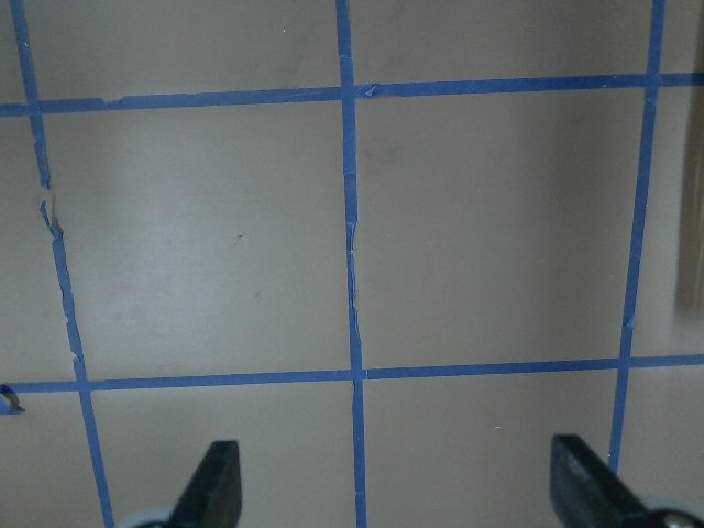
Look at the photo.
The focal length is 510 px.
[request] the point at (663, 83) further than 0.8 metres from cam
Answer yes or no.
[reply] no
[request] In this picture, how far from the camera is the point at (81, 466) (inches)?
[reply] 18.9 inches
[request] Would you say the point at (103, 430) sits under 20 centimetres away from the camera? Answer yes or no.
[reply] no
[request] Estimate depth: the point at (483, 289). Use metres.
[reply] 0.439 metres
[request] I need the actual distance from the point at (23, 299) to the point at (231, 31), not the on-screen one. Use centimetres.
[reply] 28.4 centimetres
